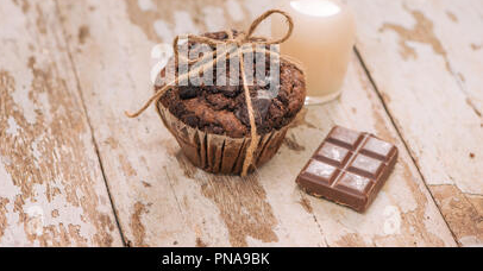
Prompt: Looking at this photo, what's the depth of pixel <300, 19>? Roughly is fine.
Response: roughly 56 cm

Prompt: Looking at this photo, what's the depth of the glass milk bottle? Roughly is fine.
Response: roughly 56 cm

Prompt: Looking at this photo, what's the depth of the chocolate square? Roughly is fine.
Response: roughly 53 cm

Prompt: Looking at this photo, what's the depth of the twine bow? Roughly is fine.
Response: roughly 53 cm

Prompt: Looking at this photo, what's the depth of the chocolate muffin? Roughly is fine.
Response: roughly 52 cm

